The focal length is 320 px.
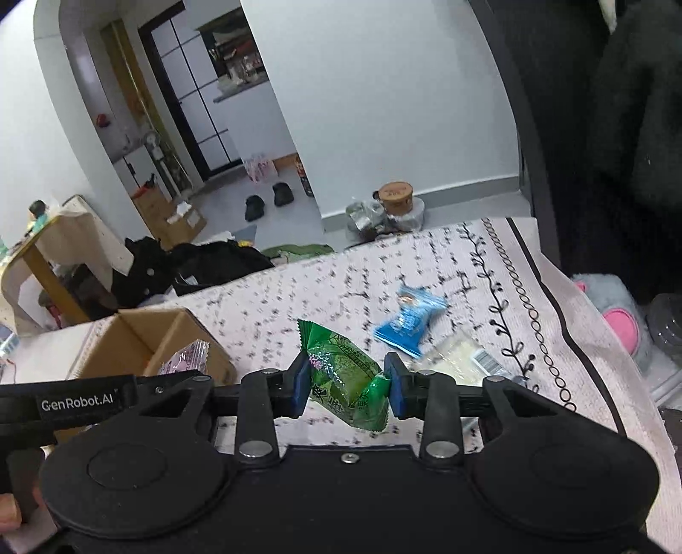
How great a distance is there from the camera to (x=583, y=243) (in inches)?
8.47

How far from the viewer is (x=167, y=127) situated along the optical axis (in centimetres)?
256.9

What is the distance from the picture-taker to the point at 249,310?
1.290 feet

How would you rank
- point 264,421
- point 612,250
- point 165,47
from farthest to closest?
point 165,47 > point 612,250 > point 264,421

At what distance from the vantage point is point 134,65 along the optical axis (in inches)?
81.67

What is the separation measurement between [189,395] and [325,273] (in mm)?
311

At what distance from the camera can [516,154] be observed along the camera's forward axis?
1.18m

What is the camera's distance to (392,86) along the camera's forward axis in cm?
104.2

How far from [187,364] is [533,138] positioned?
0.31m

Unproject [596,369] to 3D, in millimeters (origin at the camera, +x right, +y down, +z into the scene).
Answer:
(182, 66, 178)

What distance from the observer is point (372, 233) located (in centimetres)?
125.2

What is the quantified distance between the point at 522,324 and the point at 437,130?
1.13 m

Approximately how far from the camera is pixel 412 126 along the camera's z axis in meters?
1.15

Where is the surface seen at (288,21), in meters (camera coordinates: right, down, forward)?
(-0.230, -0.953, 0.869)

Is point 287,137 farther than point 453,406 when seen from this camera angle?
Yes

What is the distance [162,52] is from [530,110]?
345.2cm

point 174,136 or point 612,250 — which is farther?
point 174,136

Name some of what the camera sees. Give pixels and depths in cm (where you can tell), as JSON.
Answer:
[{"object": "blue candy packet", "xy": [408, 326], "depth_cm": 26.9}, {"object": "clear white-snack packet", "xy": [458, 356]}]
